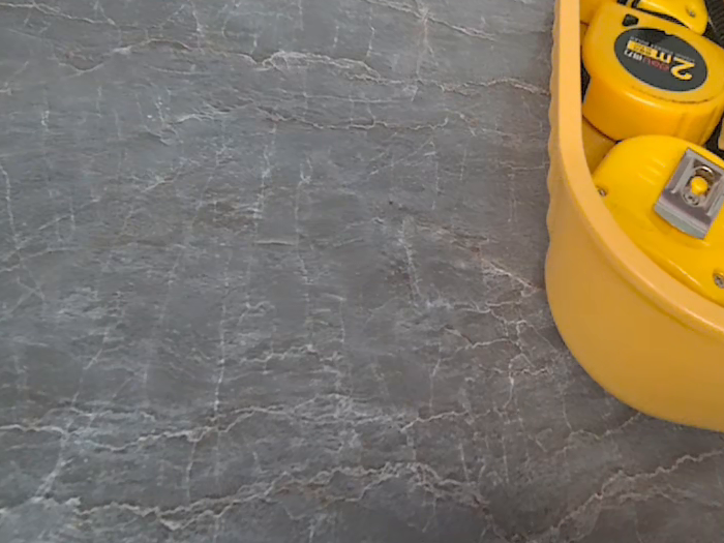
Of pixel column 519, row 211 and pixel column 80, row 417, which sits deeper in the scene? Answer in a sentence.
Of pixel column 519, row 211 and pixel column 80, row 417, the more distant from the viewpoint is pixel column 519, row 211.

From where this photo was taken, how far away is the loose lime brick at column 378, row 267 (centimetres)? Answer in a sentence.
I can't find the loose lime brick in this picture.

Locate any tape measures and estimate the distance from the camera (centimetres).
column 662, row 72, 23.1cm

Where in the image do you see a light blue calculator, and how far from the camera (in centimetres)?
I can't spot any light blue calculator.

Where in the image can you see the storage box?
column 672, row 336

